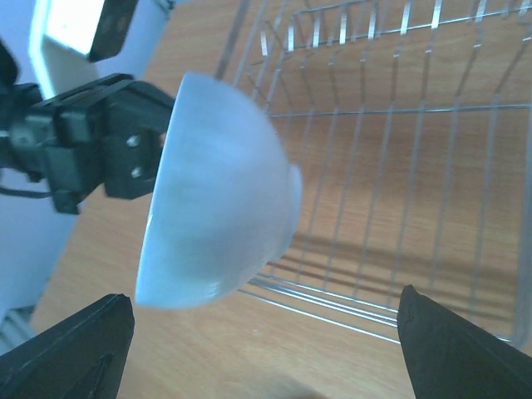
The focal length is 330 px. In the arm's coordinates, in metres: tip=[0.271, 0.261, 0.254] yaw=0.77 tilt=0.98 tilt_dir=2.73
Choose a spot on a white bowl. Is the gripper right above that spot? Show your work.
White bowl: pixel (224, 211)
Where the gripper would land: (403, 334)
Gap right in the picture ≈ -0.020 m
Gap up in the picture ≈ 0.038 m
Picture right, in the arm's axes = (cos(yaw), sin(yaw)) = (cos(0.77), sin(0.77)) = (0.718, 0.696)
Picture up, in the arm's axes = (-sin(yaw), cos(yaw)) = (-0.696, 0.718)
Move = gap right × picture right + gap up × picture up = -0.020 × (0.718, 0.696) + 0.038 × (-0.696, 0.718) = (-0.041, 0.013) m
New position = tip + move = (0.271, 0.261) + (-0.041, 0.013) = (0.230, 0.274) m
Distance to move = √((-0.041)² + 0.013²) = 0.043 m
Lined up (within 0.02 m)? 0.043 ≥ 0.02, so no
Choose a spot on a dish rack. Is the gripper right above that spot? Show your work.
Dish rack: pixel (397, 104)
Where the gripper would land: (403, 334)
Gap right in the picture ≈ 0.035 m
Gap up in the picture ≈ 0.237 m
Picture right, in the arm's axes = (cos(yaw), sin(yaw)) = (cos(0.77), sin(0.77)) = (0.718, 0.696)
Picture up, in the arm's axes = (-sin(yaw), cos(yaw)) = (-0.696, 0.718)
Move = gap right × picture right + gap up × picture up = 0.035 × (0.718, 0.696) + 0.237 × (-0.696, 0.718) = (-0.140, 0.195) m
New position = tip + move = (0.271, 0.261) + (-0.140, 0.195) = (0.131, 0.456) m
Distance to move = √((-0.140)² + 0.195²) = 0.240 m
Lined up (within 0.02 m)? 0.240 ≥ 0.02, so no
